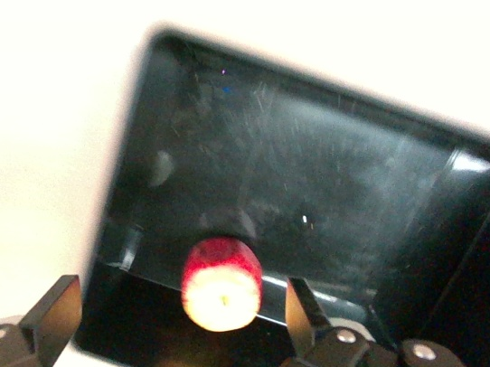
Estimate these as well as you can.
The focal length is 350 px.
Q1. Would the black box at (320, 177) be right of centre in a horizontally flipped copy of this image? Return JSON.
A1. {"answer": "no"}

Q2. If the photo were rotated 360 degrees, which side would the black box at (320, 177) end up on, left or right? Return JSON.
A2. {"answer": "right"}

